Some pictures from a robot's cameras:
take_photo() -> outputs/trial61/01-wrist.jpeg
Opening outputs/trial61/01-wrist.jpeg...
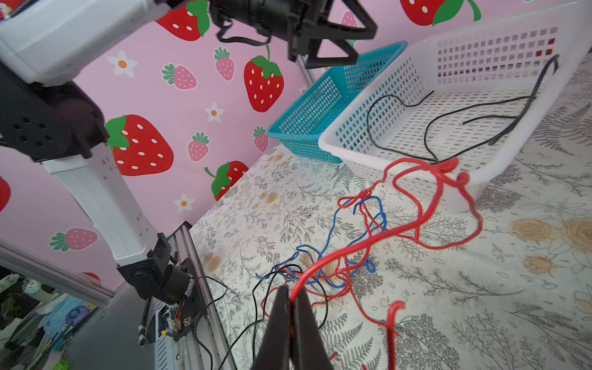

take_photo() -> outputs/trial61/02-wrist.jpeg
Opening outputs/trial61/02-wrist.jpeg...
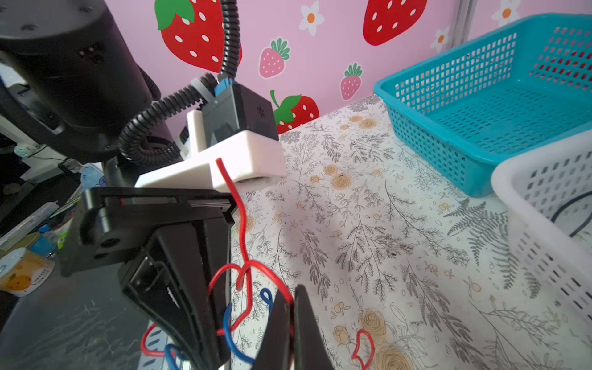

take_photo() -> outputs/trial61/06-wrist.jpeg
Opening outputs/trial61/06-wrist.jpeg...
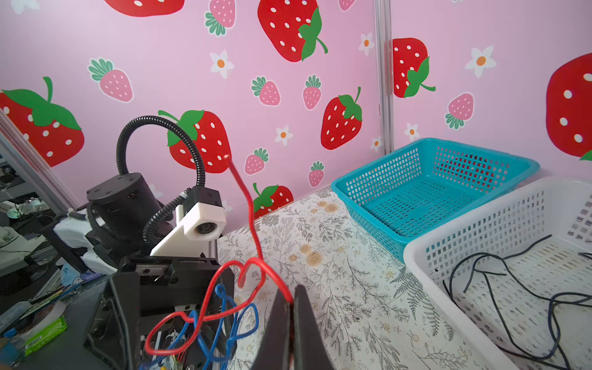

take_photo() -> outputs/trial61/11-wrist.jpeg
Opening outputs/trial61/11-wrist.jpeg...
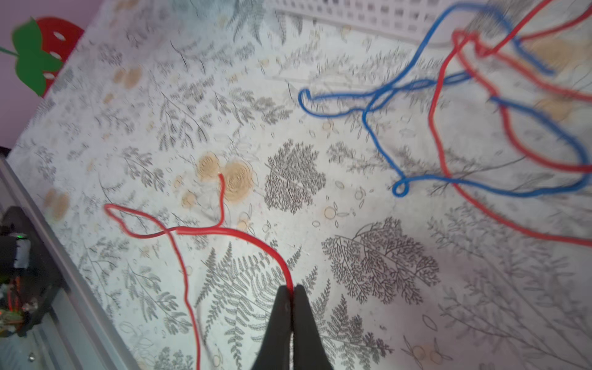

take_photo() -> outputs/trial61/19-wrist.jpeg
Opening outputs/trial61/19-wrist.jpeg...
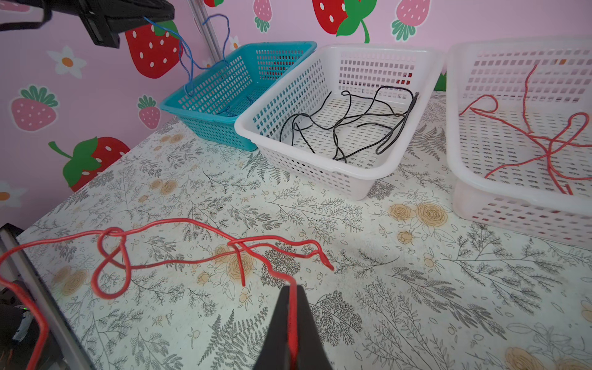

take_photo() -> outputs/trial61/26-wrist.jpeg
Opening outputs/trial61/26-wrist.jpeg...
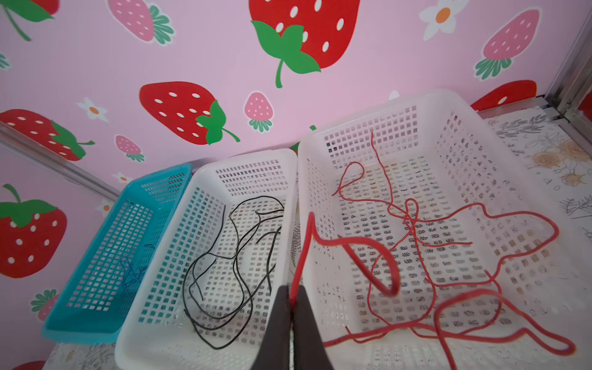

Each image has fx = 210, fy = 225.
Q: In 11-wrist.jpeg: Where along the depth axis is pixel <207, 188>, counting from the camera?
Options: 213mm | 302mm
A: 213mm
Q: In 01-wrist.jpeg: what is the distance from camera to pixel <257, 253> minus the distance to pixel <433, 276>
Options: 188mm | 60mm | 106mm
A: 188mm
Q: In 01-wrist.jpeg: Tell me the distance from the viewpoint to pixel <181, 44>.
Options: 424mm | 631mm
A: 631mm
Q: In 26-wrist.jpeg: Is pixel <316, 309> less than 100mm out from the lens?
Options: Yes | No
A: No
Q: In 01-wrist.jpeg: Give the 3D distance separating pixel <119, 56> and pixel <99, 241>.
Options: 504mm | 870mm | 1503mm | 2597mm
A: 504mm
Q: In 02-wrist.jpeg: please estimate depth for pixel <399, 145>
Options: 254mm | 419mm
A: 419mm
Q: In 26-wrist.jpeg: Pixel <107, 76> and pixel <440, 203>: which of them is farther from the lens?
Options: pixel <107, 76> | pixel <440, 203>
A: pixel <107, 76>
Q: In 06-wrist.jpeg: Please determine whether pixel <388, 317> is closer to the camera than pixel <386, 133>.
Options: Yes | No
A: Yes
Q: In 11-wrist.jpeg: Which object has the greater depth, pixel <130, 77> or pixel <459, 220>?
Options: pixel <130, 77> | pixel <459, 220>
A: pixel <130, 77>
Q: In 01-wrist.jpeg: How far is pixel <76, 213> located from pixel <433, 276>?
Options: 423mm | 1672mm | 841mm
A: 841mm
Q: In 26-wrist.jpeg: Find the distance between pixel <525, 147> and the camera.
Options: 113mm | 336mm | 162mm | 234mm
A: 336mm
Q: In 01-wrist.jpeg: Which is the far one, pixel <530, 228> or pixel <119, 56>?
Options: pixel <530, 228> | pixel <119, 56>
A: pixel <119, 56>
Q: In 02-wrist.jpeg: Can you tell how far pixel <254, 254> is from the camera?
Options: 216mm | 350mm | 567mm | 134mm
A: 350mm
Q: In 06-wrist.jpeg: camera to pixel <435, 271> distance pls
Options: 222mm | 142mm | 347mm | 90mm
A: 347mm
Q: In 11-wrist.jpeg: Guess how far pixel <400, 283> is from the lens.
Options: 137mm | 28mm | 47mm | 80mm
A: 137mm
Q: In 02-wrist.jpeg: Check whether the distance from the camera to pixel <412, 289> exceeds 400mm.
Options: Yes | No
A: No
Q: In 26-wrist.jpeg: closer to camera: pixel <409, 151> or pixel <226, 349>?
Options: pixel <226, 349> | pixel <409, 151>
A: pixel <226, 349>
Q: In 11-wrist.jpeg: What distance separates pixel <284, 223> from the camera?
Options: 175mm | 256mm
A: 175mm
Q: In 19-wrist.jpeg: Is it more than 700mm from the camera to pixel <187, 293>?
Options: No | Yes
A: No
